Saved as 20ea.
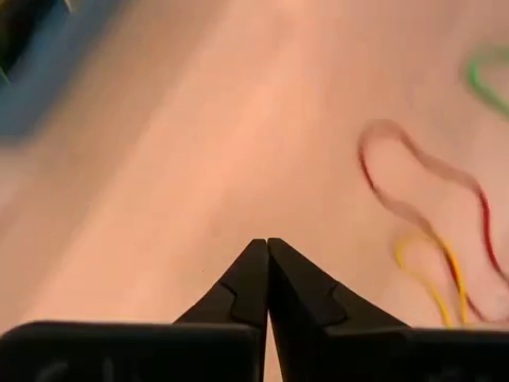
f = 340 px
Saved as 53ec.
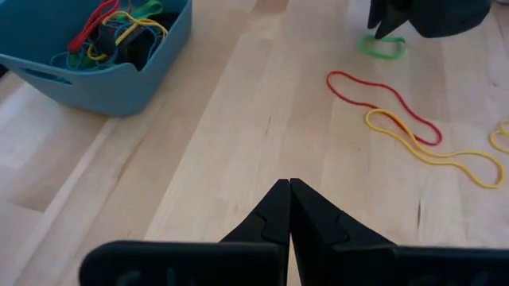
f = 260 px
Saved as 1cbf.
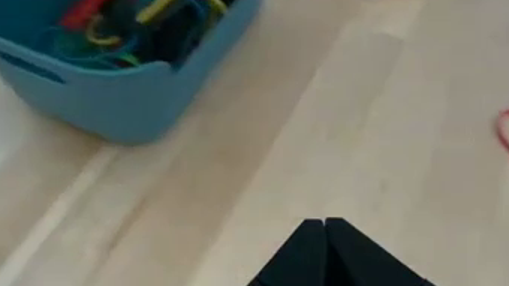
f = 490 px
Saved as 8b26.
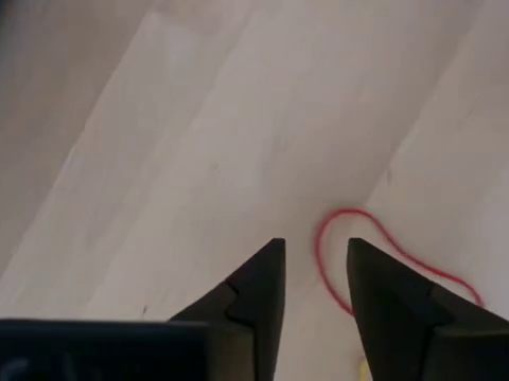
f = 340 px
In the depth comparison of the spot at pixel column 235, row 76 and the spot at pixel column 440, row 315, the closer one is the spot at pixel column 440, row 315.
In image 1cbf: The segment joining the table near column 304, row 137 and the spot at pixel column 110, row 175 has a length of 0.125 m.
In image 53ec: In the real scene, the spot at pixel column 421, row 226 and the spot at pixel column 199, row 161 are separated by 0.223 m, point to point.
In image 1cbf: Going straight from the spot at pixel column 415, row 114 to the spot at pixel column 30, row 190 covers 0.251 m.
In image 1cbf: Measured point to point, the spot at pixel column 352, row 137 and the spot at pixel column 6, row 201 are 0.215 m apart.
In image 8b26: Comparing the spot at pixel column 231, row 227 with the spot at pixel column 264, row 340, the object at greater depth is the spot at pixel column 231, row 227.
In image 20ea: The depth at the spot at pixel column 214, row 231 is 0.224 m.
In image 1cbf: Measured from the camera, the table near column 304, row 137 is 0.317 m away.
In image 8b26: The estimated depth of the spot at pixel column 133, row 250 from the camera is 0.178 m.
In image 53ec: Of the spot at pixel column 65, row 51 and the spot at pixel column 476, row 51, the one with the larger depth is the spot at pixel column 476, row 51.
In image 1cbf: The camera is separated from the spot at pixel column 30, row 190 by 0.288 m.
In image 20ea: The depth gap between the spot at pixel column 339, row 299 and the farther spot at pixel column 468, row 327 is 0.160 m.
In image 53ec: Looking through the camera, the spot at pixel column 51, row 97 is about 0.261 m away.
